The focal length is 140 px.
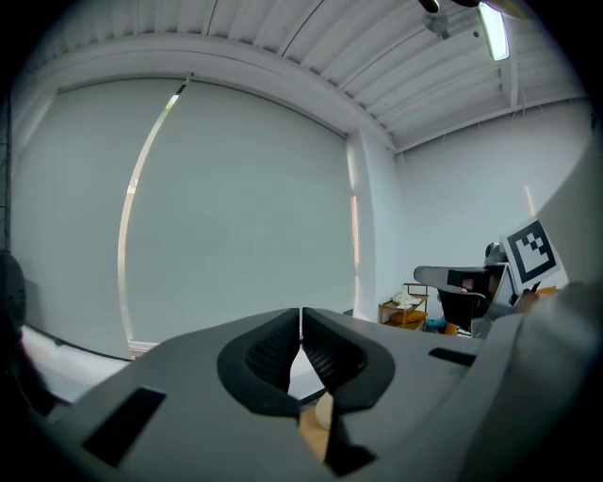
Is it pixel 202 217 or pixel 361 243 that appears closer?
pixel 202 217

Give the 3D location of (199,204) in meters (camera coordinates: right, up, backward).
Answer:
(-0.690, 0.232, -0.817)

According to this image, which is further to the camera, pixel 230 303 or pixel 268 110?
pixel 268 110

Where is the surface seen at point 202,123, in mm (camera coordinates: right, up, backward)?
(-813, 938, -817)

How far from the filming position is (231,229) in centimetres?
92.0

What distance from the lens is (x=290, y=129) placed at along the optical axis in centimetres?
125.9

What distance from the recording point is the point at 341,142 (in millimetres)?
1683

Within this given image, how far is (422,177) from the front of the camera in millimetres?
1821

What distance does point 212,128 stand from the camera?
2.832 ft

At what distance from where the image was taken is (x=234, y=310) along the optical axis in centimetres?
86.0

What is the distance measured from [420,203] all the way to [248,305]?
2673 mm

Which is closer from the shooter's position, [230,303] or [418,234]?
[230,303]

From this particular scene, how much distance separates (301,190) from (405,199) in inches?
76.60

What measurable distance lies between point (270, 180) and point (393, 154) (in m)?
2.353

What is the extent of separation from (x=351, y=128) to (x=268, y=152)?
1325 mm

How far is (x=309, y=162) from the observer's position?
1.339 meters

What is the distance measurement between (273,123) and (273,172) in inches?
22.82

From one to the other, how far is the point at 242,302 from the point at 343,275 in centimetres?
100.1

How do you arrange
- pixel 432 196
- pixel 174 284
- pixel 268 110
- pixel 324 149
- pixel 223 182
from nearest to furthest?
pixel 174 284 → pixel 223 182 → pixel 268 110 → pixel 324 149 → pixel 432 196

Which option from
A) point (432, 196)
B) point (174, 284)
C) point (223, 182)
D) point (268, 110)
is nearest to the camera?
point (174, 284)

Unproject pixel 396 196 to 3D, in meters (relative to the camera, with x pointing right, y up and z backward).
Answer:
(1.384, 0.643, -1.849)

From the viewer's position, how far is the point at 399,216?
1.846 metres

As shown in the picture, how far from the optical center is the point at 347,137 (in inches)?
67.13
